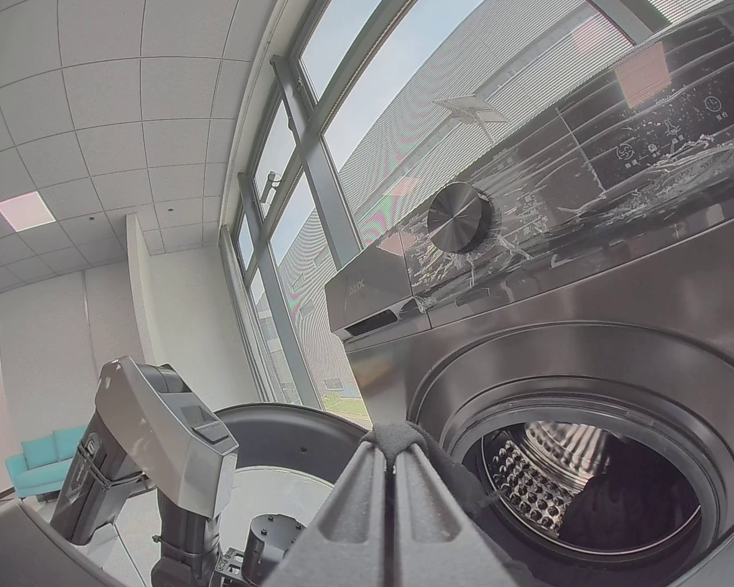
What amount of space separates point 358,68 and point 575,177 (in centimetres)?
154.7

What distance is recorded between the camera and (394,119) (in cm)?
111.4

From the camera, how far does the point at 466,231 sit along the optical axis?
0.660 feet

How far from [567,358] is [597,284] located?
65 millimetres

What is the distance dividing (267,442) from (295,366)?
243.7cm

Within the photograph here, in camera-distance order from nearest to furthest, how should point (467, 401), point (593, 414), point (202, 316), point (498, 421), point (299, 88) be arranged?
point (593, 414) → point (498, 421) → point (467, 401) → point (299, 88) → point (202, 316)

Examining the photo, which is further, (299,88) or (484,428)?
(299,88)

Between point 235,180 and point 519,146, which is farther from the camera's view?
point 235,180

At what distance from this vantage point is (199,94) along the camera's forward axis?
68.16 inches

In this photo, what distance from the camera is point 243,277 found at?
3.745m

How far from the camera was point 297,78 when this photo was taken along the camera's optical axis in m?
1.622

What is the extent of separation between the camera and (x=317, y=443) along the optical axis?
0.322 meters

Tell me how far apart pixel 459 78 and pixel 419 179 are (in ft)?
1.443

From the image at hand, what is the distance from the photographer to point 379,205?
1.306 meters

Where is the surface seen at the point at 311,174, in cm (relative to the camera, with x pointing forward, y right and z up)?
(148.2, -33.0, 69.7)

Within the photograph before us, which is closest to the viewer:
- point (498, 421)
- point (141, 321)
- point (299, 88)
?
point (498, 421)

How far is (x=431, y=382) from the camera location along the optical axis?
297 millimetres

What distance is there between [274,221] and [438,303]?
2.539 m

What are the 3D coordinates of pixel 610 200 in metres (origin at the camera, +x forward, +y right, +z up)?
(0.120, 0.146, 0.057)

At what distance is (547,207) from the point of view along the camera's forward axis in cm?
15.5

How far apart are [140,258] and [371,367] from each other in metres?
3.731

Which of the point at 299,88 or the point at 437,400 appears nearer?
the point at 437,400

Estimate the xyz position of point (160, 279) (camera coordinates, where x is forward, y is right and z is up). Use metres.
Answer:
(3.423, -3.071, 0.216)
